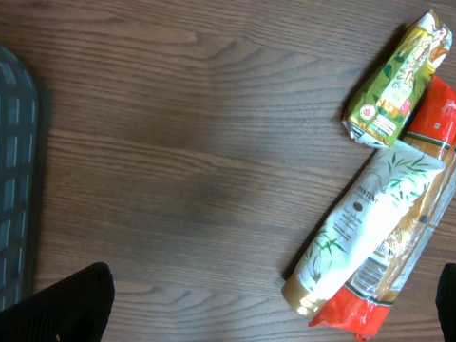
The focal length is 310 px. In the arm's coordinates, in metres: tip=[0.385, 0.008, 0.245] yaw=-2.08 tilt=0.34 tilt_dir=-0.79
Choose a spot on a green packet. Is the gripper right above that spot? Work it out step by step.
Green packet: at (384, 103)
Going straight down, the gripper lands at: (247, 172)
Offset right in the image ≈ 0.133 m
Offset up in the image ≈ 0.074 m
Image right, in the arm's axes = (cos(yaw), sin(yaw)) = (cos(-2.08), sin(-2.08)) = (-0.487, -0.873)
Image up, in the arm's axes = (-sin(yaw), cos(yaw)) = (0.873, -0.487)
Move = offset right × image right + offset up × image up = 0.133 × (-0.487, -0.873) + 0.074 × (0.873, -0.487) = (0.000, -0.152) m
New position = tip + move = (0.385, 0.008) + (0.000, -0.152) = (0.385, -0.144) m
Length of the move = √(0.000² + (-0.152)²) = 0.152 m
Lined up (within 0.02 m)? 0.152 ≥ 0.02, so no
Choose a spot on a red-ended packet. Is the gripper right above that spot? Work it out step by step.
Red-ended packet: at (451, 124)
Going straight down, the gripper lands at: (247, 172)
Offset right in the image ≈ 0.203 m
Offset up in the image ≈ 0.054 m
Image right, in the arm's axes = (cos(yaw), sin(yaw)) = (cos(-2.08), sin(-2.08)) = (-0.487, -0.873)
Image up, in the arm's axes = (-sin(yaw), cos(yaw)) = (0.873, -0.487)
Move = offset right × image right + offset up × image up = 0.203 × (-0.487, -0.873) + 0.054 × (0.873, -0.487) = (-0.052, -0.204) m
New position = tip + move = (0.385, 0.008) + (-0.052, -0.204) = (0.333, -0.196) m
Length of the move = √((-0.052)² + (-0.204)²) = 0.211 m
Lined up (within 0.02 m)? 0.211 ≥ 0.02, so no
